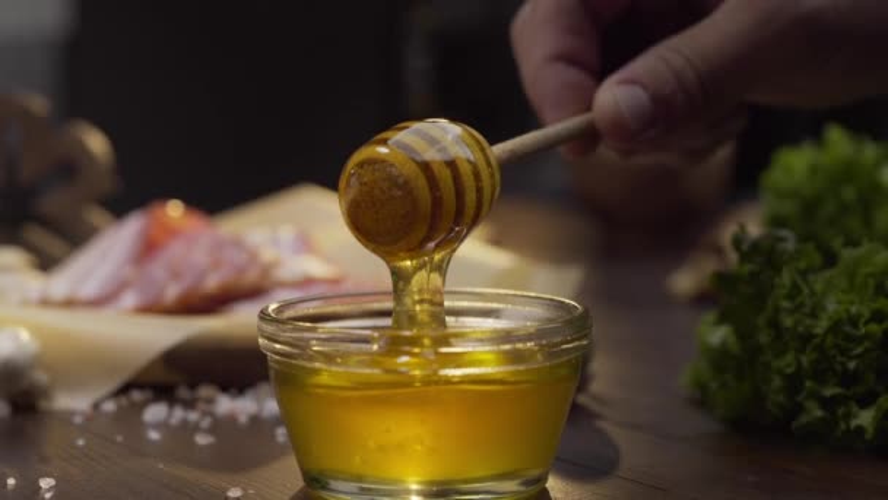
Given the wooden honey dipper and the honey dipper handle, the farther one from the lens is the honey dipper handle.
The real-world width of the wooden honey dipper is close to 1.1in.
In this image, the depth of the bowl rim is roughly 13.5in.
The vector from the wooden honey dipper at (433, 183) to the bowl rim at (449, 338) has a length of 1.2in.
The physical length of the bowl rim comes to roughly 2.7in.
